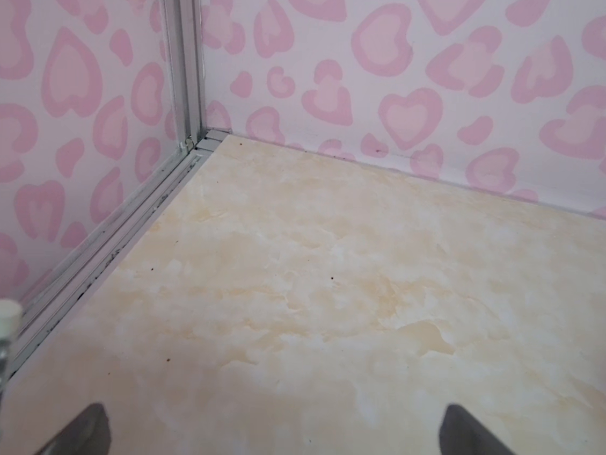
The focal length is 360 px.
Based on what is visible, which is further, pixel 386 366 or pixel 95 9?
pixel 95 9

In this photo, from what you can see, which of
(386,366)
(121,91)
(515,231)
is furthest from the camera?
(515,231)

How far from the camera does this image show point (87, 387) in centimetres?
23.1

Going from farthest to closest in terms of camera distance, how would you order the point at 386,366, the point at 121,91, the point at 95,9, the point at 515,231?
1. the point at 515,231
2. the point at 121,91
3. the point at 95,9
4. the point at 386,366

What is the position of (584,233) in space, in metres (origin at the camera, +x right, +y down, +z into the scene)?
(0.297, 0.006, 0.414)

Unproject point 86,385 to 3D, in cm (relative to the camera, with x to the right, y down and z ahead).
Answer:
(-14.5, 9.9, 23.1)

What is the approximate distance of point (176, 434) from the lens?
0.219m

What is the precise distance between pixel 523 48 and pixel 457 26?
0.229 feet

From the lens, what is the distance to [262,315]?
0.288 meters

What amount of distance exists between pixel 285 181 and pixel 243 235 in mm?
100

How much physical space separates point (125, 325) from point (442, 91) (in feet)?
1.322

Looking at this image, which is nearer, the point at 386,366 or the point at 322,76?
the point at 386,366

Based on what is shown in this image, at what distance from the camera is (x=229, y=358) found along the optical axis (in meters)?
0.259

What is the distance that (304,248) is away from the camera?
34.8 cm

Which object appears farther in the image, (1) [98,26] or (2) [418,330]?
(1) [98,26]

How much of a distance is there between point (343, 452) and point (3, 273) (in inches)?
12.01

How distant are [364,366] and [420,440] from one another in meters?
0.053

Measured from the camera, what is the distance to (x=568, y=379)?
0.927 ft

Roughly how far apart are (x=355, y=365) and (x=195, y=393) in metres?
0.114

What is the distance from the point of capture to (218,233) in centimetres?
34.8

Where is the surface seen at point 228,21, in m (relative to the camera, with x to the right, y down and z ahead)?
(-0.095, -0.241, 0.440)

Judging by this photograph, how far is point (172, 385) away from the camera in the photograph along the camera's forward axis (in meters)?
0.240

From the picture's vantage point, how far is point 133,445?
0.211 meters
